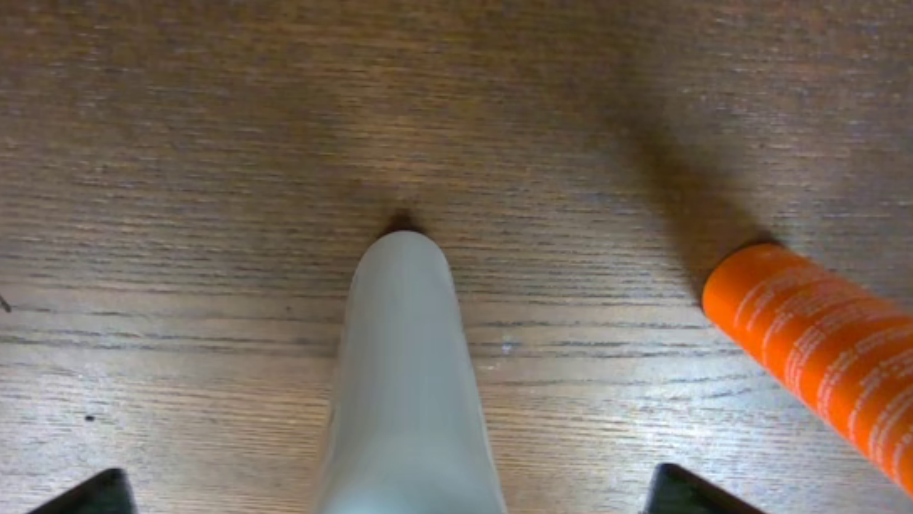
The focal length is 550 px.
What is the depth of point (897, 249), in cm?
15.2
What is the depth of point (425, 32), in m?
0.130
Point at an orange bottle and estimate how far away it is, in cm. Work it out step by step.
Pixel: (843, 346)
Edge pixels: (808, 406), (895, 306)
Apparent size = sqrt((895 - 808)^2 + (406 - 306)^2) = 133 px
Actual size ≈ 2.7 cm
Distance from the camera = focal length * actual size / apparent size = 550 * 2.7 / 133 = 11.2 cm
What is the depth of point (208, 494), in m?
0.192
